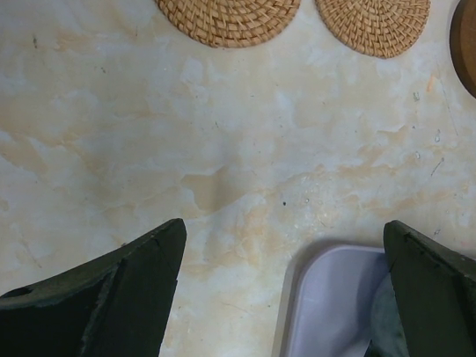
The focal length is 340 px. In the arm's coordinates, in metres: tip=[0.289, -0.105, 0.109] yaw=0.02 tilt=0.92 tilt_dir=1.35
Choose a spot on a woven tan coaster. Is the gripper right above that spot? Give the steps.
Woven tan coaster: pixel (377, 12)
Going straight down, the gripper lands at: (246, 214)
Error right in the picture ≈ 0.096 m
Error up in the picture ≈ 0.149 m
Picture right, in the arm's axes = (cos(yaw), sin(yaw)) = (cos(0.02), sin(0.02)) = (1.000, 0.020)
Picture up, in the arm's axes = (-sin(yaw), cos(yaw)) = (-0.020, 1.000)
Move = error right * picture right + error up * picture up = 0.096 * (1.000, 0.020) + 0.149 * (-0.020, 1.000) = (0.093, 0.151) m
Goal = tip + move = (0.289, -0.105) + (0.093, 0.151) = (0.382, 0.046) m
Distance to move = sqrt(0.093^2 + 0.151^2) = 0.177 m
Lined up (within 0.02 m)? 0.177 >= 0.02, so no
